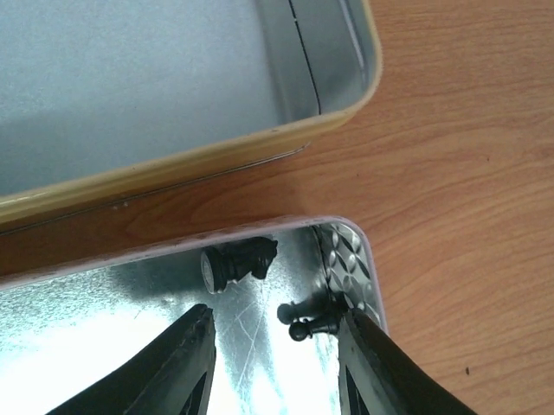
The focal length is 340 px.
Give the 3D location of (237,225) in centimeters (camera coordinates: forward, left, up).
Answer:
(14.7, 1.7, -0.8)

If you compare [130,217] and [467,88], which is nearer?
[130,217]

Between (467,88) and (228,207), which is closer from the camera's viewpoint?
(228,207)

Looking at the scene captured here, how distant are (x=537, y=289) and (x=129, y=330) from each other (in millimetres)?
211

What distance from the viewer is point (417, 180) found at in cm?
17.0

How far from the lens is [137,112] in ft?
0.454

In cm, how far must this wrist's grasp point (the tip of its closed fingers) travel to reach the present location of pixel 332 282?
5.6

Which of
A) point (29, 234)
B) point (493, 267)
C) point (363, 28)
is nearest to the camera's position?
point (363, 28)

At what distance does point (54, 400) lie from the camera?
127mm

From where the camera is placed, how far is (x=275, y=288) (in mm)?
150

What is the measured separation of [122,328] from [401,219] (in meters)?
0.134

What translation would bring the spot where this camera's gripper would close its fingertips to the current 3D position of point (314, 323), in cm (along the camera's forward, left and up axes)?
(4.5, -1.4, -1.6)

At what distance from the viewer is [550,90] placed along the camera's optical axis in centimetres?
19.4

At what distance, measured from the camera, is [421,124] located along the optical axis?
0.565 ft

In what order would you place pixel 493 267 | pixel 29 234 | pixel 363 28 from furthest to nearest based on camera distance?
pixel 493 267
pixel 29 234
pixel 363 28

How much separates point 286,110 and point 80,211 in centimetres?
9.5

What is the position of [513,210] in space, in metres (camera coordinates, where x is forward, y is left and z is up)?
(0.184, -0.131, -0.003)

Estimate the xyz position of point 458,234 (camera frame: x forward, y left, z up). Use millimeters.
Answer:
(175, -94, -15)

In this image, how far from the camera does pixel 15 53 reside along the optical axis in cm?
12.8

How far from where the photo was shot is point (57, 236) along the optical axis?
5.13 inches

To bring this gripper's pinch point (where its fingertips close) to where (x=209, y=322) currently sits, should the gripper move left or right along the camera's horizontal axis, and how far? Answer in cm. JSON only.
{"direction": "left", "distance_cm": 1.9}

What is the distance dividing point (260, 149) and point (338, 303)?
7.8 centimetres

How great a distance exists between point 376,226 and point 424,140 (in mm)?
52

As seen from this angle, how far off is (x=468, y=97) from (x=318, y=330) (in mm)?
145

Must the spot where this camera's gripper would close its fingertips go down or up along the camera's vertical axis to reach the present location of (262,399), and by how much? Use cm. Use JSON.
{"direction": "down", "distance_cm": 5.2}

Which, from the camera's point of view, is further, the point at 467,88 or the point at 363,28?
the point at 467,88

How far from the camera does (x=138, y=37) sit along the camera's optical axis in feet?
0.459
